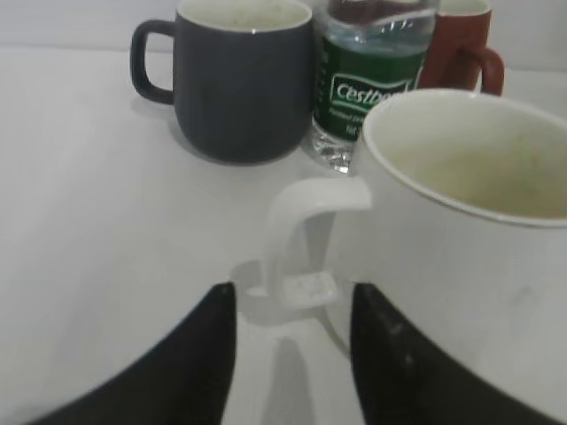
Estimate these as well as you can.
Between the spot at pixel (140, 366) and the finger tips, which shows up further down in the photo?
The spot at pixel (140, 366).
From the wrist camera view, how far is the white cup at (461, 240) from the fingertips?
5.0 cm.
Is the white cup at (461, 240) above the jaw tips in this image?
Yes.
